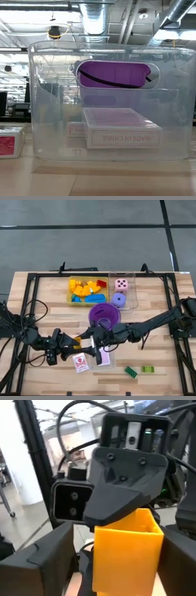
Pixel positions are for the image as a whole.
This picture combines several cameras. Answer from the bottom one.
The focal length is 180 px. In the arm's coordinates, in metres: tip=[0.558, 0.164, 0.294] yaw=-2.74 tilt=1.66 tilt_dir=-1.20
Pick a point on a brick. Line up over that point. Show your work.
Brick: at (128, 550)
Spot straight below the gripper: (111, 528)
Gap right in the image ≈ 0.006 m
Gap up in the image ≈ -0.024 m
Image right, in the arm's axes = (cos(yaw), sin(yaw)) = (cos(-2.74), sin(-2.74)) = (-0.920, -0.391)
Image up, in the arm's axes = (-sin(yaw), cos(yaw)) = (0.391, -0.920)
Move = gap right × image right + gap up × image up = 0.006 × (-0.920, -0.391) + (-0.024) × (0.391, -0.920) = (-0.015, 0.020) m
New position = tip + move = (0.558, 0.164) + (-0.015, 0.020) = (0.543, 0.184) m
Distance to move = √((-0.015)² + 0.020²) = 0.025 m
Lined up before the move (within 0.02 m)? 0.025 ≥ 0.02, so no
